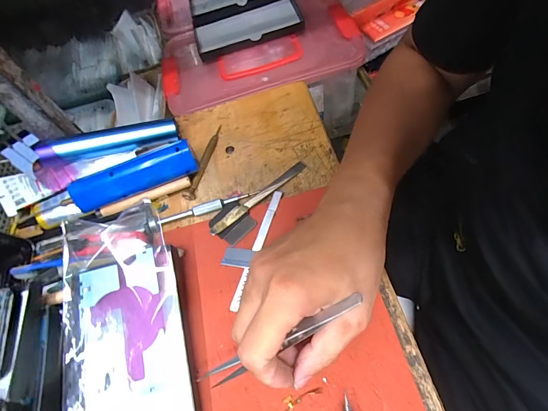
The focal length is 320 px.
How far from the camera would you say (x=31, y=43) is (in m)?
0.659

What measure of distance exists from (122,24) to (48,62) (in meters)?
0.191

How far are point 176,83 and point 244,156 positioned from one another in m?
0.213

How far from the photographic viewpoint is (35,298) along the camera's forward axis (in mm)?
284

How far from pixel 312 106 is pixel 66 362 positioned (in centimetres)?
35.7

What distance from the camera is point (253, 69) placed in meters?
0.485

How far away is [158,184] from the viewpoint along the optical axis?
33.7cm

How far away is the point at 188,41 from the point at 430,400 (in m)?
0.595

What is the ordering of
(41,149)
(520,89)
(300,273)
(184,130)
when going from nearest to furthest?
(300,273), (520,89), (41,149), (184,130)

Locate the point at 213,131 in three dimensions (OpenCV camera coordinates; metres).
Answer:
(-0.076, -0.093, 0.404)

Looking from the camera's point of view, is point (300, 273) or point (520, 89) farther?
point (520, 89)

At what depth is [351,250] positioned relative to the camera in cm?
20.5

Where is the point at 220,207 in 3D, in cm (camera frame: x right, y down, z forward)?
(-5.8, 0.3, 34.4)

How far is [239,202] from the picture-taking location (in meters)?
0.343

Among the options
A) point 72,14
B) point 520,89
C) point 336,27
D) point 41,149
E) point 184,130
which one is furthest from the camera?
point 72,14

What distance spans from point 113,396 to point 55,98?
1.843 ft

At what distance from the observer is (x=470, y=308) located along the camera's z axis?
388 millimetres

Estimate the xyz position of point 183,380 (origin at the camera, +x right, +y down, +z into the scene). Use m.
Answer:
(-0.073, 0.141, 0.258)

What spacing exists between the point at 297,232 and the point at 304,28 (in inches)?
15.68

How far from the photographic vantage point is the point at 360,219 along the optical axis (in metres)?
0.217

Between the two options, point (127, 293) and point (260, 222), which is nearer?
point (127, 293)

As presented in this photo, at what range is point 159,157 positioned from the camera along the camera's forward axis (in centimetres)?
33.2

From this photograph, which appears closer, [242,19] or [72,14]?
[242,19]
